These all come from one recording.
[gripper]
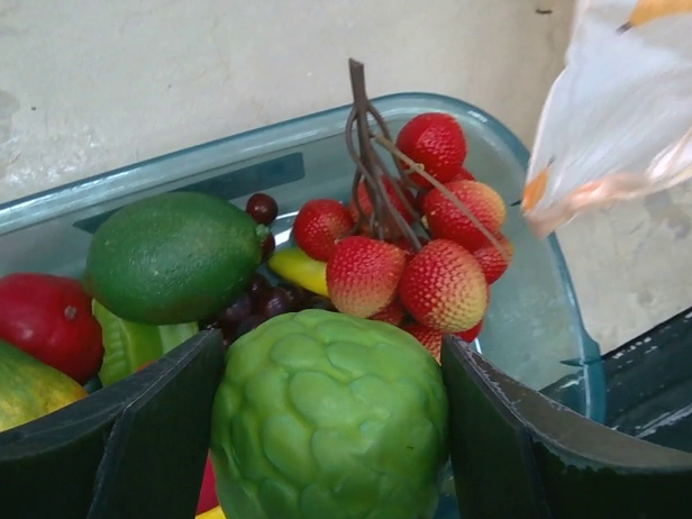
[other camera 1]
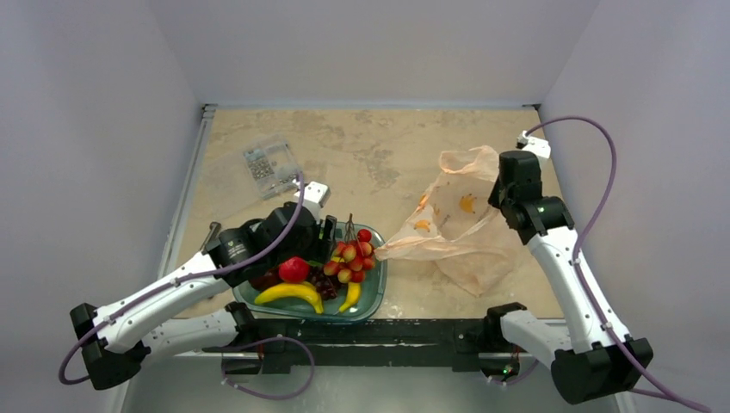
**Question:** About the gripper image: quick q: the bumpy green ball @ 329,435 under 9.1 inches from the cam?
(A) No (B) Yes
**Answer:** B

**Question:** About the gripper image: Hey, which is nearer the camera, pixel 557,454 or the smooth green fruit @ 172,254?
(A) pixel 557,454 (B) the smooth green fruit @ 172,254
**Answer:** A

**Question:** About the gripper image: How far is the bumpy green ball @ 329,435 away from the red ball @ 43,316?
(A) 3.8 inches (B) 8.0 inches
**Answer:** B

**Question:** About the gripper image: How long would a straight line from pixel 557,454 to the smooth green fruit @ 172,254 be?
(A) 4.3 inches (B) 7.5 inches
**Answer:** B

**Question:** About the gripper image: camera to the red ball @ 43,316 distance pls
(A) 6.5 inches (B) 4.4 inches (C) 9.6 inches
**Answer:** C

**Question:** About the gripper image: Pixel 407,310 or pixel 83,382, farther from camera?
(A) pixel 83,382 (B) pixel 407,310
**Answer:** A

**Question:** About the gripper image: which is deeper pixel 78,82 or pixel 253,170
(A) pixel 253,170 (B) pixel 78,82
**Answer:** B

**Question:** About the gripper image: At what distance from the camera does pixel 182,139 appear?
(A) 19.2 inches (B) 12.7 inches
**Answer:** B

